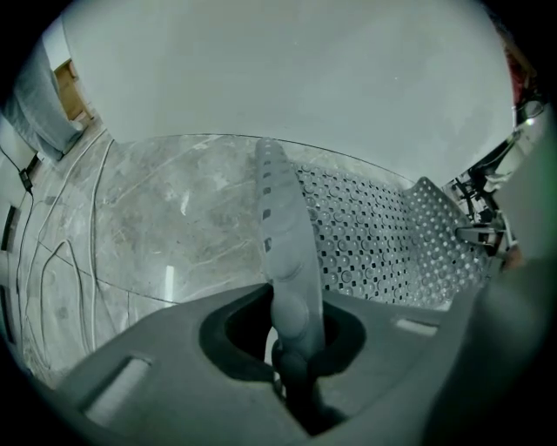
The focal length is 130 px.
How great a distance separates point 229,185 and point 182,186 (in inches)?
3.53

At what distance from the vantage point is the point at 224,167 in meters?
0.237

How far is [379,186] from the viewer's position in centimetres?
30.8

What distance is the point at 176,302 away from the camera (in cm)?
14.5

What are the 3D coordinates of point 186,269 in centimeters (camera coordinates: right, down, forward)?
(-13.4, 7.1, 16.5)

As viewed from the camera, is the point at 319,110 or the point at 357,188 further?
the point at 357,188

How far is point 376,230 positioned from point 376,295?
0.443 feet

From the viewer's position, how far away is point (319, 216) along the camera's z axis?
0.231 meters

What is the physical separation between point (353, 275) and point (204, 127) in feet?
1.446

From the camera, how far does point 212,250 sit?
18.3 cm

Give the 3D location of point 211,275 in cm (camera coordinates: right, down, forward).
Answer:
(-9.6, 7.8, 17.0)

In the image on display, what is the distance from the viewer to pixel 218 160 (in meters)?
0.240

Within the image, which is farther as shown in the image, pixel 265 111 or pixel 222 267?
pixel 265 111

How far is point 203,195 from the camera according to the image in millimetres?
209

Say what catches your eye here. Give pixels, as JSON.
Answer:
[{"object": "white bathtub", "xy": [288, 79]}]

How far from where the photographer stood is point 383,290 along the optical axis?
202 mm

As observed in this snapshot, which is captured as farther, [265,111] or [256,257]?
[265,111]

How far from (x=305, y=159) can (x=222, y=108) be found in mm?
217
